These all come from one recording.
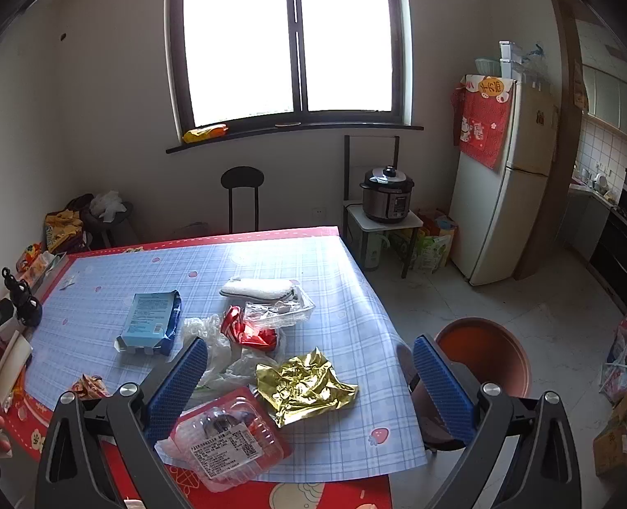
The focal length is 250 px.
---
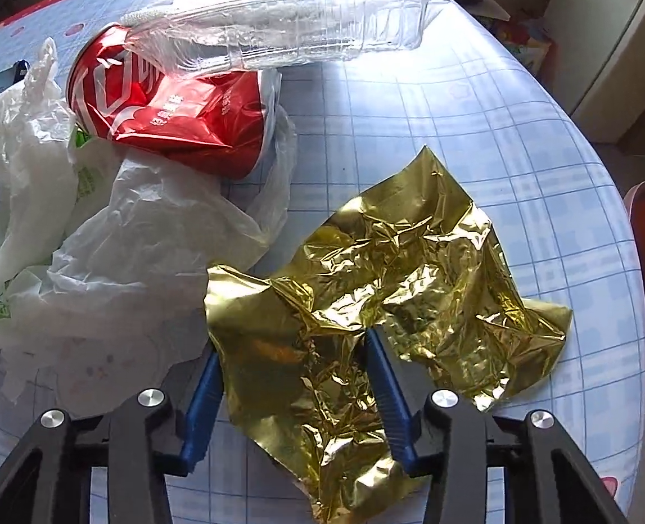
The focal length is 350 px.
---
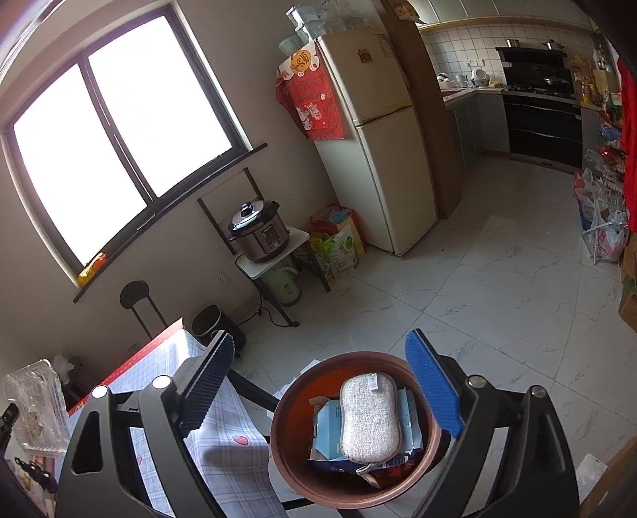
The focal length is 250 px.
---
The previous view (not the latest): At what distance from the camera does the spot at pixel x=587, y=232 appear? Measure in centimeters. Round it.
Around 14 cm

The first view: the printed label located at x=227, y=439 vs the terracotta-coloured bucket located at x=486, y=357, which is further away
The terracotta-coloured bucket

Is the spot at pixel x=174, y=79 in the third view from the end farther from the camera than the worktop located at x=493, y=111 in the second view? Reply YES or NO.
YES

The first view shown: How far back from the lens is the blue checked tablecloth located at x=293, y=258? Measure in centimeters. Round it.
Around 65 cm

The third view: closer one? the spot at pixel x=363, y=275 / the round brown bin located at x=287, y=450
The round brown bin located at x=287, y=450

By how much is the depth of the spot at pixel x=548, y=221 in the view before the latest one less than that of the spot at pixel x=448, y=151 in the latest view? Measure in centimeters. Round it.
126 cm

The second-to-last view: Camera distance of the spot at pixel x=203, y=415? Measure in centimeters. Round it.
Around 8 cm

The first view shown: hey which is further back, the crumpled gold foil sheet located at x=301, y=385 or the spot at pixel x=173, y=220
The spot at pixel x=173, y=220

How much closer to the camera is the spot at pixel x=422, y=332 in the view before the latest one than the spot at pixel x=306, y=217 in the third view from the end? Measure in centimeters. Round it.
155 cm

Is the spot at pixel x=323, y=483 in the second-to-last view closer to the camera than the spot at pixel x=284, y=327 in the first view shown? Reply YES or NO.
YES

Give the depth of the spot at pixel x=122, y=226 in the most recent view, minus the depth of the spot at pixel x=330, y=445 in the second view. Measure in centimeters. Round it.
105 cm

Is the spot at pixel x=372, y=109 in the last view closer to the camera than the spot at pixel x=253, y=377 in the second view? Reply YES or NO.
NO

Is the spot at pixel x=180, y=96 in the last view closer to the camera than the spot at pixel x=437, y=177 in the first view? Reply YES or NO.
YES

